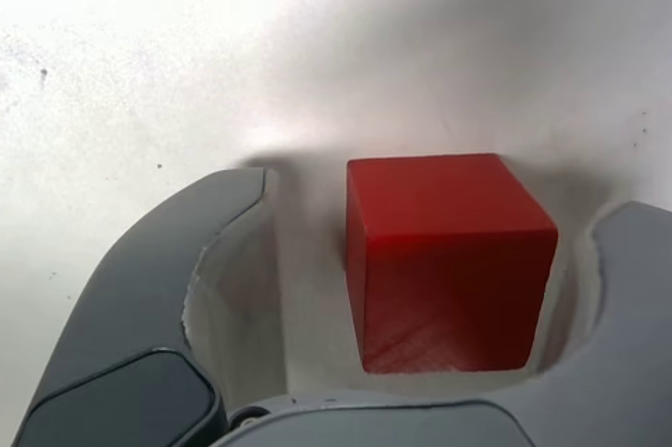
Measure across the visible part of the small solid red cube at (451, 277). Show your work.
Physical size ≈ 5.3 cm
Edge pixels: (449, 156), (454, 370)
Size in the image = √((454 − 449)² + (370 − 156)²) = 214 px
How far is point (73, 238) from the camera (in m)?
0.161
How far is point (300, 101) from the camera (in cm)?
13.9
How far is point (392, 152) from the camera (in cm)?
14.6
